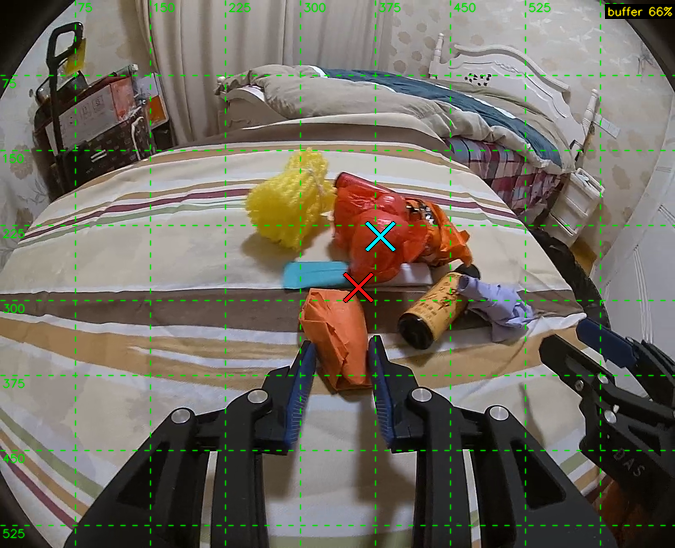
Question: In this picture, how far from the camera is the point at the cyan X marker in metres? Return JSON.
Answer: {"estimate_m": 0.127}

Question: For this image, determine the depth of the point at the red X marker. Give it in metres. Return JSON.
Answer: {"estimate_m": 0.161}

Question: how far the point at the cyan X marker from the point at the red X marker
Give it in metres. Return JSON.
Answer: {"estimate_m": 0.044}

